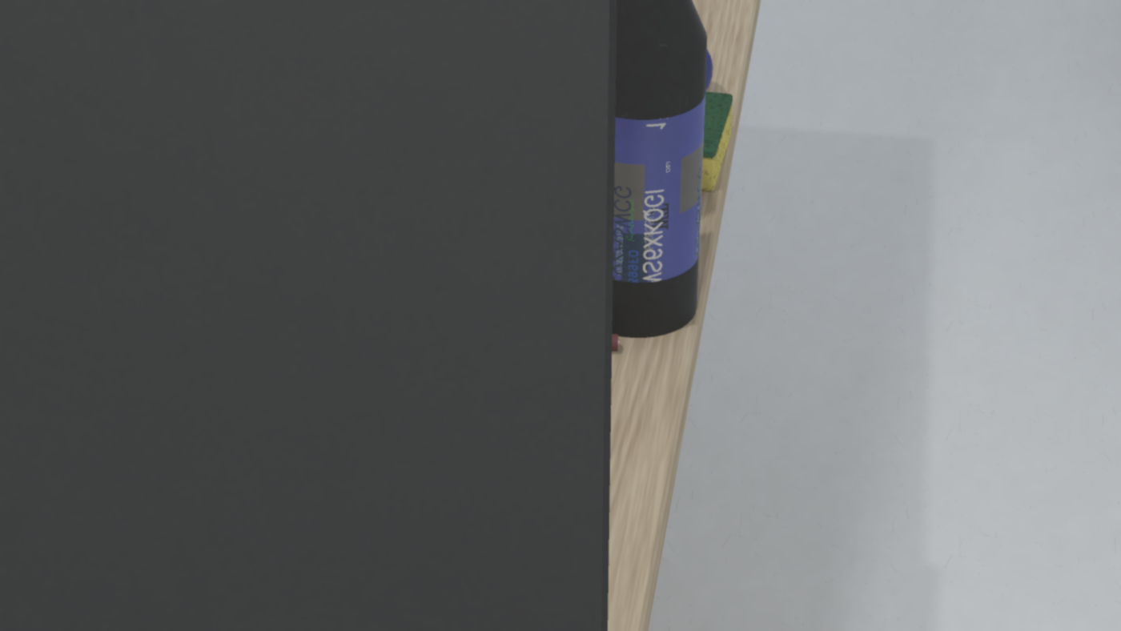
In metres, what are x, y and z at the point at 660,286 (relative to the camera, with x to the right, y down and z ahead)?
(0.061, -0.018, 1.364)

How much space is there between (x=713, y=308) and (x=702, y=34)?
49.55 inches

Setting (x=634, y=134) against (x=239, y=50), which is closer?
(x=239, y=50)

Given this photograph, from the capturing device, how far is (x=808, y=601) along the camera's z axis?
2.107m

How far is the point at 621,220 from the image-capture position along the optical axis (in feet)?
4.391

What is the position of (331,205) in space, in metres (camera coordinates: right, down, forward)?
(-0.077, -0.037, 0.749)

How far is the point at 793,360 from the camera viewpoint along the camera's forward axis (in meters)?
2.458

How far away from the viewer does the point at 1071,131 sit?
2.920 meters

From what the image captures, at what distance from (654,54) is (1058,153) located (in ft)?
5.551

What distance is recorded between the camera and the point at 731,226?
2709 mm

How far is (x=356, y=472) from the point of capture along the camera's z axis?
806mm

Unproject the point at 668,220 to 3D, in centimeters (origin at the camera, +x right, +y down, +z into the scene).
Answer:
(6.5, -5.7, 134.1)

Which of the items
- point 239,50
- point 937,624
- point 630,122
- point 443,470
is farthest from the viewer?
point 937,624

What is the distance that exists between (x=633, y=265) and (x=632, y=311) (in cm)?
3.3

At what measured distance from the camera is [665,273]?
136.0 centimetres

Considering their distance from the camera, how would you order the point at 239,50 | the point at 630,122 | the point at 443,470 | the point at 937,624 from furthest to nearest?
the point at 937,624, the point at 630,122, the point at 443,470, the point at 239,50

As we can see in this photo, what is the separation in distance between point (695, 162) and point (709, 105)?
0.249 m

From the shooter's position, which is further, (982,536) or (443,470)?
(982,536)

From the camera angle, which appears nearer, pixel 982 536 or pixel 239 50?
pixel 239 50

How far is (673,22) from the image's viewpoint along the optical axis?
50.52 inches

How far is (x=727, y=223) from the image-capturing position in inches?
106.93

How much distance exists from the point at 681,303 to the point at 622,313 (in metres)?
0.037

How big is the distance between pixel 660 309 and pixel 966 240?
137.7 cm
